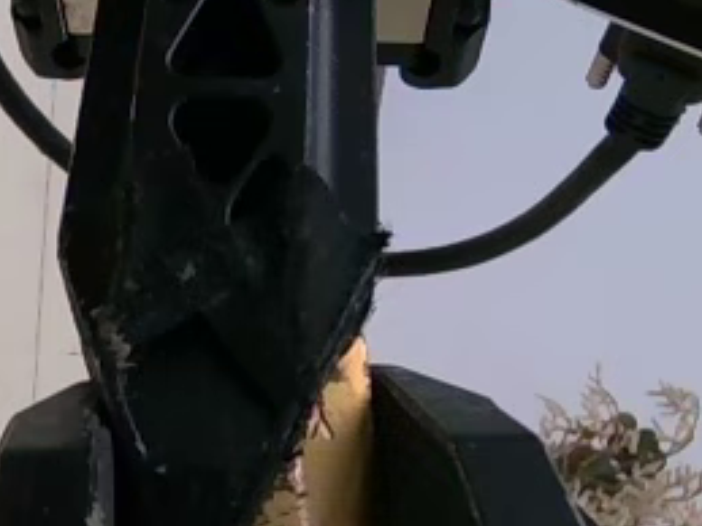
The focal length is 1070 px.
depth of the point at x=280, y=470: 3 inches.
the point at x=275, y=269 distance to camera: 3 inches.
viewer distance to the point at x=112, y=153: 4 inches.
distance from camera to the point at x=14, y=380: 16 inches.
